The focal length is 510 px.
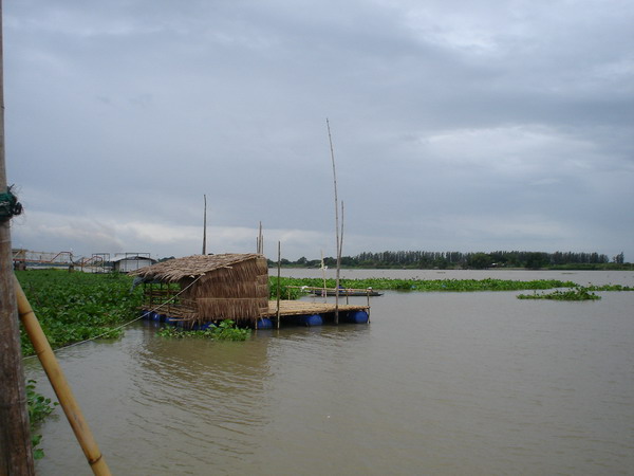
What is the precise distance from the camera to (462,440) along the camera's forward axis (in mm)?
7566

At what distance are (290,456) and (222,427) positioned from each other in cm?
142

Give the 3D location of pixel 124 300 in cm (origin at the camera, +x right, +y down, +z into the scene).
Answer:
(-807, 263, 2142)

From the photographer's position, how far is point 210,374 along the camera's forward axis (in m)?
11.0

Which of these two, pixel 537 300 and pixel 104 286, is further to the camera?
pixel 537 300

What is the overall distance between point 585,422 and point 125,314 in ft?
53.2

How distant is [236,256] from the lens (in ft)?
55.6

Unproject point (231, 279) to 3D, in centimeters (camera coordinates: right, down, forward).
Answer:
(-270, 133, 1627)

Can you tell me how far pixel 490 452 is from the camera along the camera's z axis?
23.5ft

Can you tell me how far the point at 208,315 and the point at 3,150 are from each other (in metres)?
12.9

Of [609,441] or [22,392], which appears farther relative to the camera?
[609,441]

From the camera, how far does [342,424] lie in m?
8.10

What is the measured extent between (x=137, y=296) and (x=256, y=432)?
16.3 m

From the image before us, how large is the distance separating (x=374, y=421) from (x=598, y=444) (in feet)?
10.9

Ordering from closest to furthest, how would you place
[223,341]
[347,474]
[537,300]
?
1. [347,474]
2. [223,341]
3. [537,300]

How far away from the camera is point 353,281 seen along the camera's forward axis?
46.2m

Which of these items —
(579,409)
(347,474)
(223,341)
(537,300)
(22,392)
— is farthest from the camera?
(537,300)

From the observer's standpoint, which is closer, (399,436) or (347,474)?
(347,474)

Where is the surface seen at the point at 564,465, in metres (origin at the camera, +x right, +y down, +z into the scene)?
(3.30, 3.03, 6.81)

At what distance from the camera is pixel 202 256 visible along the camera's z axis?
62.2 ft

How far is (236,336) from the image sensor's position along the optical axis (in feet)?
50.4

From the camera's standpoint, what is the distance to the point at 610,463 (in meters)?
6.96

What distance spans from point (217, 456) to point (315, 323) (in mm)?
12434
